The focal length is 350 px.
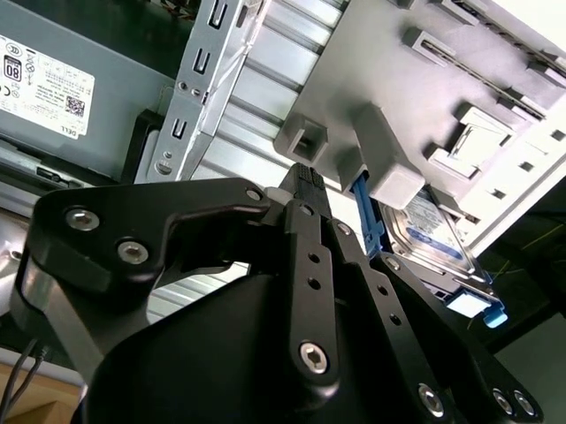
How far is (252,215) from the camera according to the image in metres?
0.11

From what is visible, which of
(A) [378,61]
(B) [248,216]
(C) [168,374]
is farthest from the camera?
(A) [378,61]

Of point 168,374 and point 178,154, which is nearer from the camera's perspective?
point 168,374

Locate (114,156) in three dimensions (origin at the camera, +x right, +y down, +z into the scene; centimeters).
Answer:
(-10.2, -3.3, 21.3)

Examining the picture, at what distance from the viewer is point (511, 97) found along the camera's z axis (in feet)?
0.98

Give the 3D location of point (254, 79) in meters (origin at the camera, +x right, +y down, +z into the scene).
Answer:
(-0.027, -0.127, 0.336)

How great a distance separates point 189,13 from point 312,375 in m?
0.31

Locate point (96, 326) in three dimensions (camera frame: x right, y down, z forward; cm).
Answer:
(-3.5, 2.2, 6.5)

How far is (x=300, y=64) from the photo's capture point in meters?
0.33

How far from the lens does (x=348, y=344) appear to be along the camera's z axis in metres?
0.08

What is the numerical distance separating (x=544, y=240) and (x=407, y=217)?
1405 mm

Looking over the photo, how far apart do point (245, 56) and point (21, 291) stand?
0.966 ft

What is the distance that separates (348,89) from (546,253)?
148.2cm

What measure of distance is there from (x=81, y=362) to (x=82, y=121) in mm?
177

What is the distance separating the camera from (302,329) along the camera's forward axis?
69 mm

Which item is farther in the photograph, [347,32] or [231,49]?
[347,32]

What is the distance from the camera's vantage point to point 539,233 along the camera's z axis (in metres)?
1.33

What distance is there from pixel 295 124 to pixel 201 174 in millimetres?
127

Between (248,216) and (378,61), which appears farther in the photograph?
(378,61)

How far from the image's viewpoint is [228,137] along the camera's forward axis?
370mm

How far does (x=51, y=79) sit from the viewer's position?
18.9cm

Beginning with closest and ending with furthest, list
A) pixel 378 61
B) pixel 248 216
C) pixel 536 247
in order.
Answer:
pixel 248 216, pixel 378 61, pixel 536 247

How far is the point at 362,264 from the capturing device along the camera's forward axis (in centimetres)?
10.3
